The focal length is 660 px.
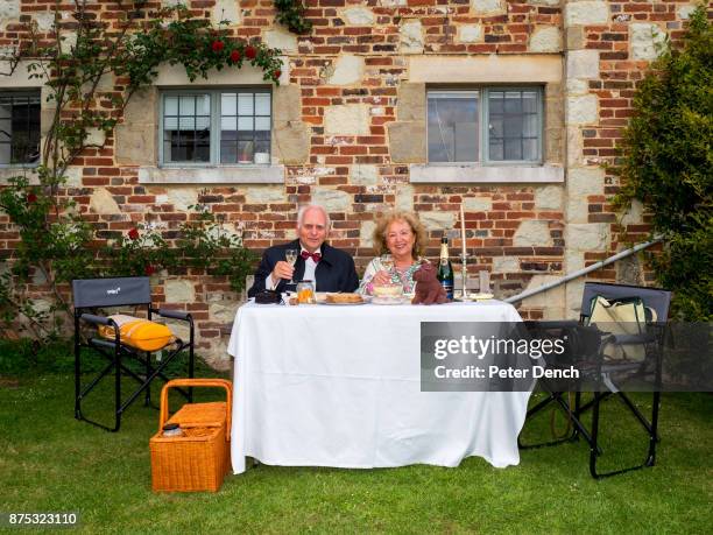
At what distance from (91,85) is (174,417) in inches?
144

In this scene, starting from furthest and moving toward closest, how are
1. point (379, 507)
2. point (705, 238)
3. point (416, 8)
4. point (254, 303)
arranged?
1. point (416, 8)
2. point (705, 238)
3. point (254, 303)
4. point (379, 507)

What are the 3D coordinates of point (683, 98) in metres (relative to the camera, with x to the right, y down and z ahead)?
(2.56, -1.32, 5.19)

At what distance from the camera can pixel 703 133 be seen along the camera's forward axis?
4941 mm

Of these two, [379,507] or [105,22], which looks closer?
[379,507]

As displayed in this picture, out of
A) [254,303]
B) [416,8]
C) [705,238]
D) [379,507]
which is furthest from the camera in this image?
[416,8]

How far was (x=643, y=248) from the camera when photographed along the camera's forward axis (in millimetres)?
5605

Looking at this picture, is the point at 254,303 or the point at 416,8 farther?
the point at 416,8

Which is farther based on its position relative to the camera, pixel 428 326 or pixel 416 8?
pixel 416 8

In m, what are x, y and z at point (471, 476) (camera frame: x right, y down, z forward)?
(0.57, 1.04, 3.29)

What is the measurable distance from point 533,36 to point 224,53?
265cm

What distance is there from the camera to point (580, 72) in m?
5.61

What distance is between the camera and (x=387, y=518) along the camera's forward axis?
284 cm

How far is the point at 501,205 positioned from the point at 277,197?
1944 millimetres

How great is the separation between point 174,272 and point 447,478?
3.43m

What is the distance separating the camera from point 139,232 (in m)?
5.80

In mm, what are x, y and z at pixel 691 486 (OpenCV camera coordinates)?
(1645, 1076, 3252)

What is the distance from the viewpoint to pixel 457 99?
19.4 feet

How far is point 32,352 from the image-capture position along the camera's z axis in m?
5.77

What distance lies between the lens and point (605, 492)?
3160 mm

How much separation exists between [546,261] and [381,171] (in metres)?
1.63

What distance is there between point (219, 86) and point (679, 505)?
15.7 ft

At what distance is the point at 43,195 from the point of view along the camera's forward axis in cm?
576
